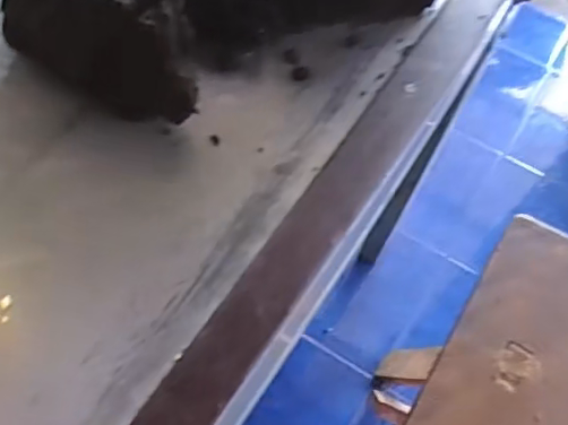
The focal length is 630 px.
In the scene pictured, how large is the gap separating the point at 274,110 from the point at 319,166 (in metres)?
0.057

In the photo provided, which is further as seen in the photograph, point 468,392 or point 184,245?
point 468,392

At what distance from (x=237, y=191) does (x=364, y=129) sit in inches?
3.88

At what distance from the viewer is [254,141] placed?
42.9 cm

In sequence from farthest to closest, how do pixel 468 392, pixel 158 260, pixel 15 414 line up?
1. pixel 468 392
2. pixel 158 260
3. pixel 15 414

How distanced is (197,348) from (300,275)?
7.8cm

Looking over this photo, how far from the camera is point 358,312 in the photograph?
1275 millimetres

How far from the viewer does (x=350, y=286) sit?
1237 millimetres

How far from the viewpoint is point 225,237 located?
387 mm

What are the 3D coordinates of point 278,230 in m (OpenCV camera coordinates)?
(-0.004, 0.011, 0.390)

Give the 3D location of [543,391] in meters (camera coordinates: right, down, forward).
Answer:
(0.243, 0.171, 0.621)

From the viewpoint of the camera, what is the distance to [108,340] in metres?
0.342

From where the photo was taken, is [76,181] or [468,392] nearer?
[76,181]

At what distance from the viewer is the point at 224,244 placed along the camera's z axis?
1.260ft

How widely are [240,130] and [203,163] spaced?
0.119 ft

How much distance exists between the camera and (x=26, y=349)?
33.9 centimetres

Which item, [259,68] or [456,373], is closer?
[259,68]

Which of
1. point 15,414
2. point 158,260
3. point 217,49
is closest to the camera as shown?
point 15,414

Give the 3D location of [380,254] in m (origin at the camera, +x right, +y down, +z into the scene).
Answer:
(0.182, 0.084, 1.246)

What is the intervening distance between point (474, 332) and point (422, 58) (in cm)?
30.0

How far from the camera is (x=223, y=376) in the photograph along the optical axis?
331 millimetres

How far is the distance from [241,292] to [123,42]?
0.174 metres

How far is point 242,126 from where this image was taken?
436 mm
